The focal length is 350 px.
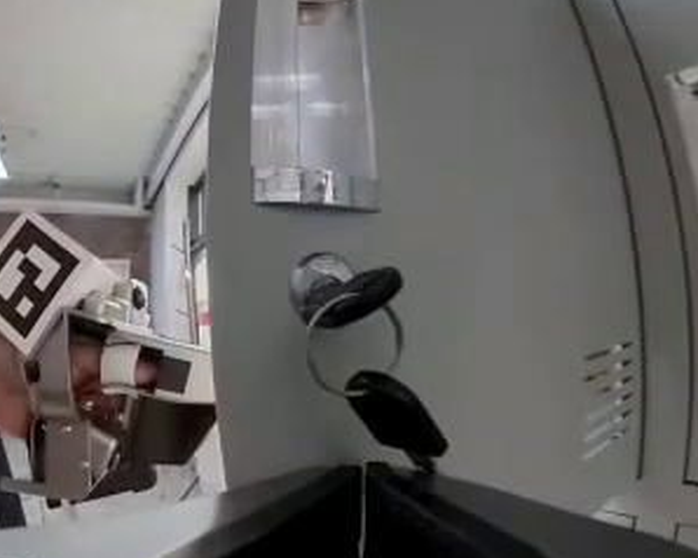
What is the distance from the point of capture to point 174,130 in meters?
2.81

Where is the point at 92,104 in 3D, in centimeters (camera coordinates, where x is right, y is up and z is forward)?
(-209.4, 142.9, 239.4)

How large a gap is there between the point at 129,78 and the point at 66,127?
3.077 feet

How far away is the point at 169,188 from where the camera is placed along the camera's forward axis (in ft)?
12.12

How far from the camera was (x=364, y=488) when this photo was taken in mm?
100

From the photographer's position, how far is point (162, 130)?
3.05 m

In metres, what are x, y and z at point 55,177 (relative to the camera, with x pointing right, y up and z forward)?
(-3.325, 1.167, 3.314)

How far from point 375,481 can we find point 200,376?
0.13 metres

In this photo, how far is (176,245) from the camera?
12.158ft

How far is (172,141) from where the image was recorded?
2957 mm

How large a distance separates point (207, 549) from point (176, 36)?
108.09 inches

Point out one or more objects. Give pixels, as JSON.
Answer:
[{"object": "recessed handle", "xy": [315, 76]}, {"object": "dark fob", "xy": [397, 409]}, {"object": "key", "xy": [329, 296]}]

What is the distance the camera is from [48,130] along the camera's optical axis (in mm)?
2504

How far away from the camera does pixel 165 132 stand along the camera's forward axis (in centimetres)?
309.3
